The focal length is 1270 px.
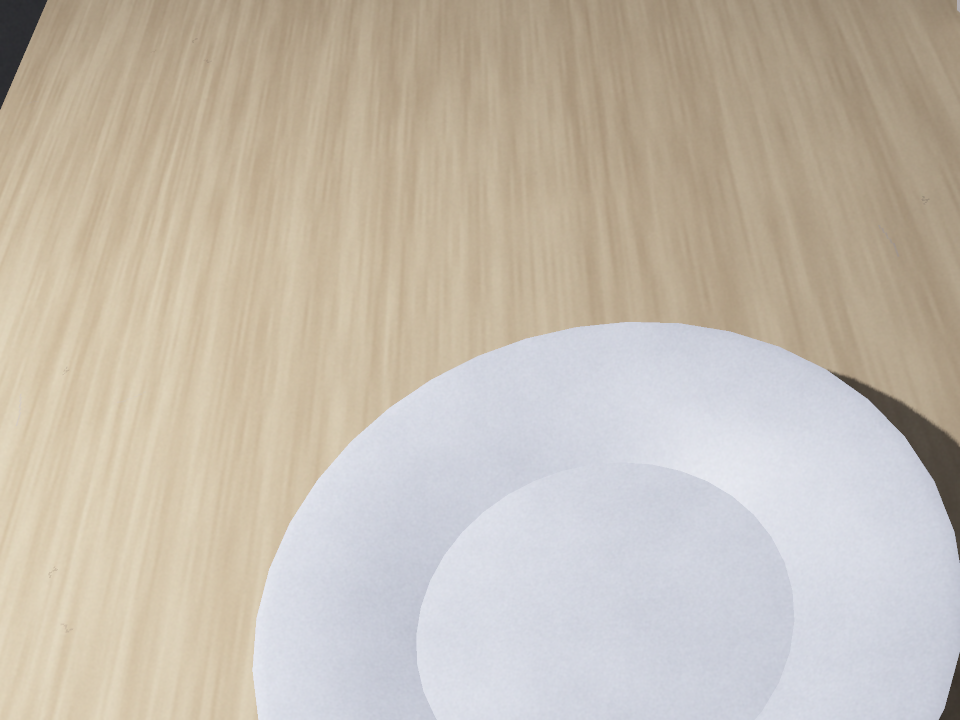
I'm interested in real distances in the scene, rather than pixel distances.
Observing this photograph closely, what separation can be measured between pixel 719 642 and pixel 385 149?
217 mm

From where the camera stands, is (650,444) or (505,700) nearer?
(505,700)

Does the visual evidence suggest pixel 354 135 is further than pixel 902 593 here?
Yes

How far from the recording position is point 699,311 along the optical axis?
0.333 meters

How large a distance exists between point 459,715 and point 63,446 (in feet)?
0.512

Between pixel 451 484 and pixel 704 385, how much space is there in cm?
6.4

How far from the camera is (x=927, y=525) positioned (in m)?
0.253

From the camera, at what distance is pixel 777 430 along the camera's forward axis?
285 millimetres

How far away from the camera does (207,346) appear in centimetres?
37.4

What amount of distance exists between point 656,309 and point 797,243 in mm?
42

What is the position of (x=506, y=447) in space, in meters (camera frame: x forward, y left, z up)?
(0.306, -0.006, -0.021)

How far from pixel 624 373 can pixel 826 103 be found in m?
0.126

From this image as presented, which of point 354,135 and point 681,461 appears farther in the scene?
point 354,135

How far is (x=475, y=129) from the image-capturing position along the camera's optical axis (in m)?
0.414

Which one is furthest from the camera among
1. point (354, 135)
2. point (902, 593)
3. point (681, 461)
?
point (354, 135)

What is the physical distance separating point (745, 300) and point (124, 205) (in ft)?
0.725

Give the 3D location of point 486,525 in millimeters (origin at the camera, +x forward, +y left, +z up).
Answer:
(298, -2, -39)

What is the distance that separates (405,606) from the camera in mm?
286

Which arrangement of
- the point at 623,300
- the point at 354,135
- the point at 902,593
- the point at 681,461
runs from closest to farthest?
the point at 902,593 < the point at 681,461 < the point at 623,300 < the point at 354,135

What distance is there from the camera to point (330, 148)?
16.83 inches

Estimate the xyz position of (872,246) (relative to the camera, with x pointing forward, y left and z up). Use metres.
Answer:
(0.333, -0.102, 0.030)

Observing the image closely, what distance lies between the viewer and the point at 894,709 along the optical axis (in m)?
0.231

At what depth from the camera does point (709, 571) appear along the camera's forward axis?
0.899ft
